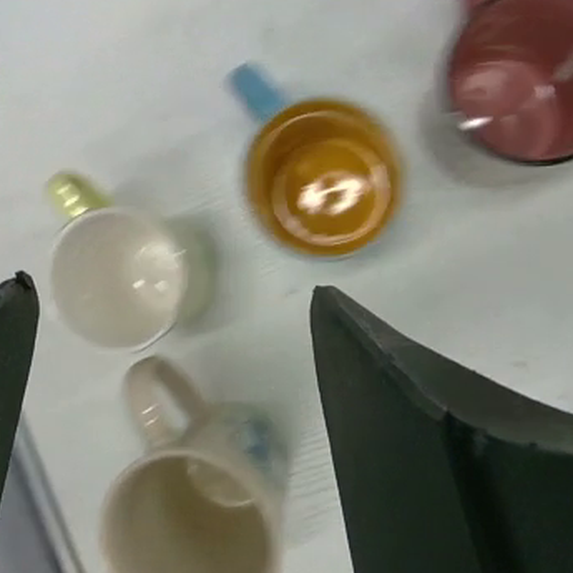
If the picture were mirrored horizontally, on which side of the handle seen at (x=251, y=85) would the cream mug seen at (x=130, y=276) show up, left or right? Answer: Right.
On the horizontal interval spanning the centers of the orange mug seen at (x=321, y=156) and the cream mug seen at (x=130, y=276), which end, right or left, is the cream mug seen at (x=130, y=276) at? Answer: Left.
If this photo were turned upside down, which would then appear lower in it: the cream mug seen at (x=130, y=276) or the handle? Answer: The handle.
